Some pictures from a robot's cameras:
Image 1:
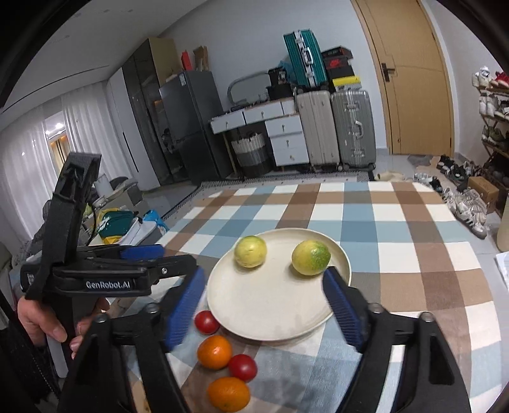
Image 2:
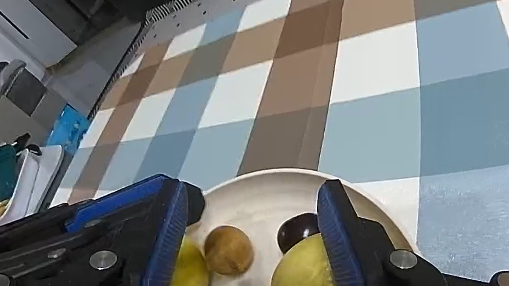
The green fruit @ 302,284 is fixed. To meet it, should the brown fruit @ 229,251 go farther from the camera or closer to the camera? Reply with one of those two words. closer
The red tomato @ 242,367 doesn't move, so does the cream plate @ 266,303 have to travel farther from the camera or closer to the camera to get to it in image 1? closer
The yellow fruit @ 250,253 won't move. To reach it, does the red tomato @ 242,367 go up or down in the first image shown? up
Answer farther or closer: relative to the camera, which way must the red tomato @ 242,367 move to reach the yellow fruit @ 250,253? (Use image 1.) farther
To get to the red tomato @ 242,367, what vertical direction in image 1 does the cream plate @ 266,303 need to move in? down
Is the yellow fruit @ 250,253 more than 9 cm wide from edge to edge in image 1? no
